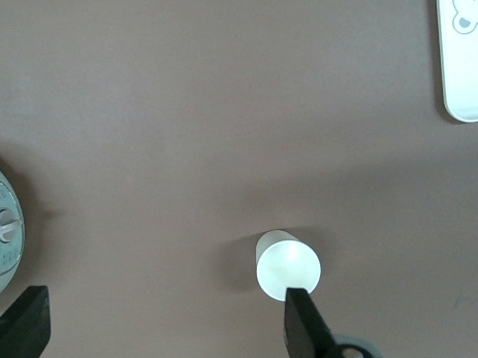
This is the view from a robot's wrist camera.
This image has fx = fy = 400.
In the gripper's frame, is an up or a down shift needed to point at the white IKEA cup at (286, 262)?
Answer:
down
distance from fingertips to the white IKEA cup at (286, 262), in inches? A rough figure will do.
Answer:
14 in
